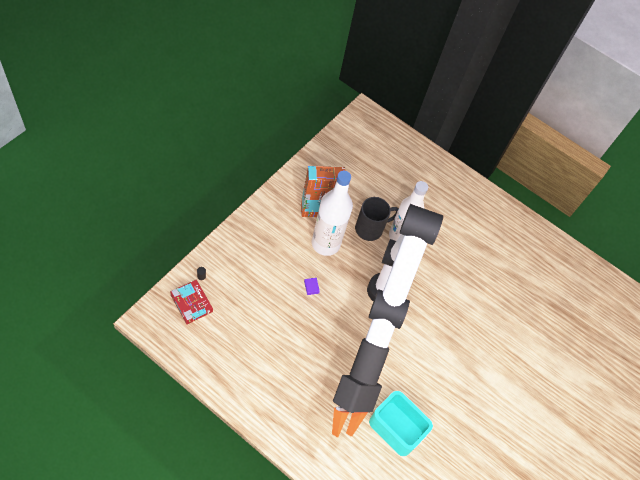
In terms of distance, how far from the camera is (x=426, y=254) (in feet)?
6.034

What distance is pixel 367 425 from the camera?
5.237ft

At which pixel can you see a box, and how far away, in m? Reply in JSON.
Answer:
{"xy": [191, 301], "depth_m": 1.663}

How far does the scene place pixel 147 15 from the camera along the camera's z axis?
3.292m

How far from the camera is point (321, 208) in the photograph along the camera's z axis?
165.2 centimetres

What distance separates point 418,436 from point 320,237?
20.54 inches

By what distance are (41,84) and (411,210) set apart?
90.55 inches

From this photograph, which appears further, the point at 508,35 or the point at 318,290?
the point at 508,35

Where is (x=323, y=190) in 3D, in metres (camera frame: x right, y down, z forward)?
(0.009, -0.122, 1.743)

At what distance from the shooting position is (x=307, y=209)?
181.7 centimetres

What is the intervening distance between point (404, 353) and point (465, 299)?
226 millimetres

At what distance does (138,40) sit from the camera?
3.209 m

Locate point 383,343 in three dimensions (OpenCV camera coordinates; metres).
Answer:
(0.120, 0.196, 1.337)

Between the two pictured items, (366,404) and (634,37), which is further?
(634,37)

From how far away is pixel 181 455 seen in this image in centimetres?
233.9

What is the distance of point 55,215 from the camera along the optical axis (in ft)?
8.914

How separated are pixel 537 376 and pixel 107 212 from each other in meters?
1.767

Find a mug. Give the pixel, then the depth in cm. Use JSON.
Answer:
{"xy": [373, 212], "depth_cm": 184.9}

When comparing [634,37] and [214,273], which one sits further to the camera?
[634,37]
